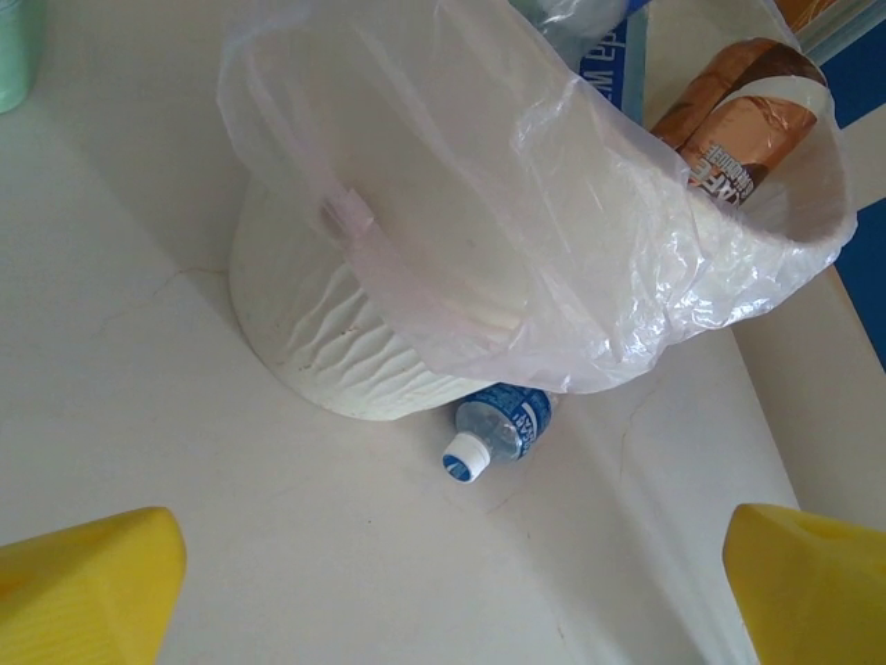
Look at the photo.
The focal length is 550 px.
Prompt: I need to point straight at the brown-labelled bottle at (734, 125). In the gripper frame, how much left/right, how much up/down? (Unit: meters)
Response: 0.131 to the right / 0.050 up

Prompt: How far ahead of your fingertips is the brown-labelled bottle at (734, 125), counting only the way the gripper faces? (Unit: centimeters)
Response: 19.8

